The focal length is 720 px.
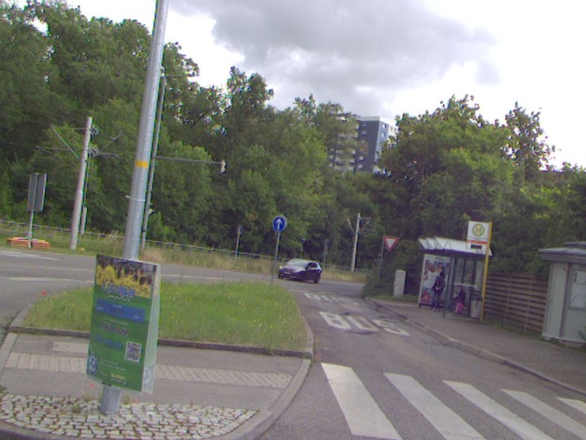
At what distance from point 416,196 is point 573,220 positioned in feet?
74.2

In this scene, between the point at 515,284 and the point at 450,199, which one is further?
the point at 450,199

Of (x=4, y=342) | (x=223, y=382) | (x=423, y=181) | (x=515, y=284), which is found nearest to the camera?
(x=223, y=382)

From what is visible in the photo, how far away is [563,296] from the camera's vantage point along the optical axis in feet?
61.1

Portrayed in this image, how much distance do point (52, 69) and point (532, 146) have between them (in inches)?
1897

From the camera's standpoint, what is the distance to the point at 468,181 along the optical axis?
124ft

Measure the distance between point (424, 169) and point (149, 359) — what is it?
37.9 metres

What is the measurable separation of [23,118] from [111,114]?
11.3 meters

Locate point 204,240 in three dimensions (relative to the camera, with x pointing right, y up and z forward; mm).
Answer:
(-9409, -2313, 81454)

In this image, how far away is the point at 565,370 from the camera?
1432cm

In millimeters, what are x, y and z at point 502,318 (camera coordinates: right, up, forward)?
(7447, -3345, 24597)

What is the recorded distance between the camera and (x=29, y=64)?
71.4 metres

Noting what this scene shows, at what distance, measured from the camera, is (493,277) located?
26206 millimetres

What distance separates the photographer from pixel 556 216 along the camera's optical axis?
75.1 feet

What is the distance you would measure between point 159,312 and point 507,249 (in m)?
23.3

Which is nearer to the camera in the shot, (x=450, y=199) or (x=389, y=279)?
(x=450, y=199)

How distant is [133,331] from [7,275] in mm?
14731

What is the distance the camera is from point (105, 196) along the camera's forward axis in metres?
67.4

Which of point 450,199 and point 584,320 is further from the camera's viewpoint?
point 450,199

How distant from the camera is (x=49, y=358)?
848cm

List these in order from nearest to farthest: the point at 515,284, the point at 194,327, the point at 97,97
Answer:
the point at 194,327
the point at 515,284
the point at 97,97

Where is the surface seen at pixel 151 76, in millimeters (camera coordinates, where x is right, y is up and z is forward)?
(-1089, 1077, 5983)

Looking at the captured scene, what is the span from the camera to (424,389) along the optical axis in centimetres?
1023
